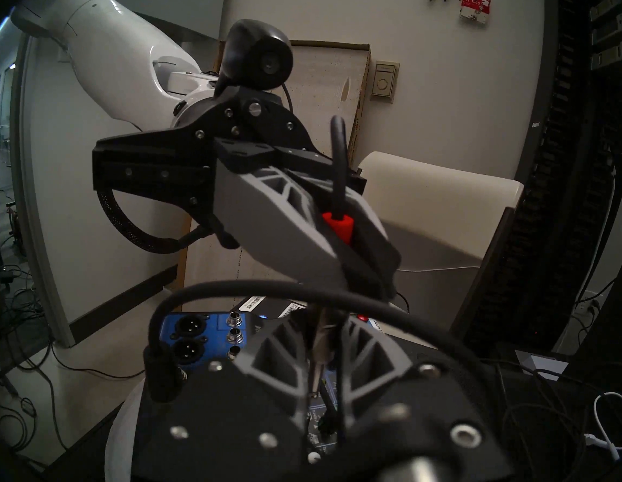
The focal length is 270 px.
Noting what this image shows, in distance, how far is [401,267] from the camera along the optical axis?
1.097 m

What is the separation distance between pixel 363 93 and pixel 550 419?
97.4cm

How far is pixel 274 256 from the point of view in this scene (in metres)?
0.089

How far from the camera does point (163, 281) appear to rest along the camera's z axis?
4.515 feet

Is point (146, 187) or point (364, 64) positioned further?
point (364, 64)

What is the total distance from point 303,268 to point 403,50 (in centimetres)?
107.9

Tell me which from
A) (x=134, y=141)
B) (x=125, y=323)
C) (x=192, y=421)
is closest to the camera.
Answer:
(x=192, y=421)

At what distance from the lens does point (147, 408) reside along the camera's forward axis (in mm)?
133

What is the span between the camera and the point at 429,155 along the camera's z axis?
93.0 cm

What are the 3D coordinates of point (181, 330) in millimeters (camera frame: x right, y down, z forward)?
(-96, 66, 187)

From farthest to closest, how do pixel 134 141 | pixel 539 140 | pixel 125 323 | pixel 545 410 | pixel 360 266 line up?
pixel 125 323, pixel 539 140, pixel 545 410, pixel 134 141, pixel 360 266

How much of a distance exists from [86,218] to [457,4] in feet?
5.121

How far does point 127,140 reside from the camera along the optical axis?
10.6 centimetres

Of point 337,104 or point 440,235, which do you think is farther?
point 337,104

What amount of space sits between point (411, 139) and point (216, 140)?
3.212 feet

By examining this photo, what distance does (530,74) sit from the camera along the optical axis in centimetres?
71.1

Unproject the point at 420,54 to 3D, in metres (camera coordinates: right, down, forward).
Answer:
(0.383, -0.659, 0.829)

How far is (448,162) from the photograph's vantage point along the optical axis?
2.996ft

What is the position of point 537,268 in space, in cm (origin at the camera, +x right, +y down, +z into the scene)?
(76.1, 9.0, 76.9)

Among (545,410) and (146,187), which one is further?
(545,410)

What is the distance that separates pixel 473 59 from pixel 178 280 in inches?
56.91

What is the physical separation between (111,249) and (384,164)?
1153mm

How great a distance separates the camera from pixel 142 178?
0.113 meters
